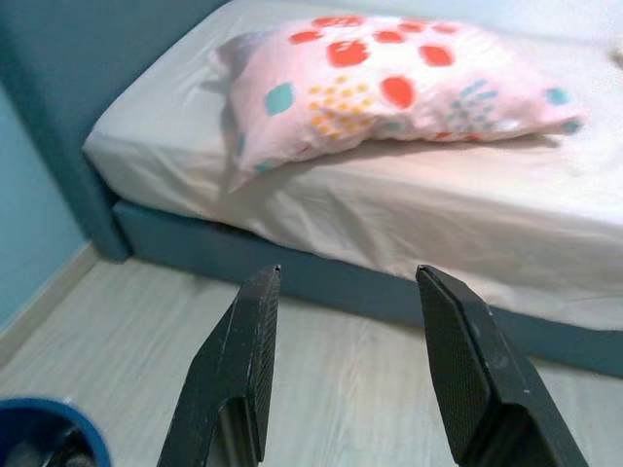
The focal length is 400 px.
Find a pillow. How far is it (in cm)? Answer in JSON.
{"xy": [323, 85], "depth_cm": 61.0}
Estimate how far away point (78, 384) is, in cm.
82.2
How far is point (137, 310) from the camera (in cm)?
94.8
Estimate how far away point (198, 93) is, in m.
0.88
